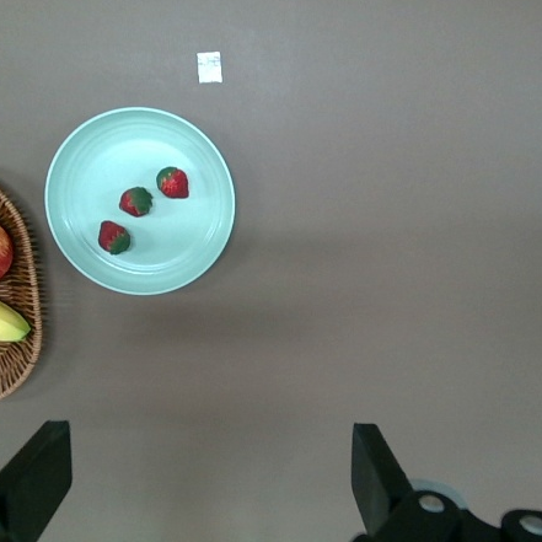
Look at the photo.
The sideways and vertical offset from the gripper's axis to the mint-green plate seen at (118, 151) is 12.3 centimetres to the left and 13.9 centimetres up.
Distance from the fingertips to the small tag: 42.3 centimetres.
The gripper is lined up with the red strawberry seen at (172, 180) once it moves 6.4 centimetres to the left and 10.8 centimetres up.
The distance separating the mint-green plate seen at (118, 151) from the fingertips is 40.0 centimetres.
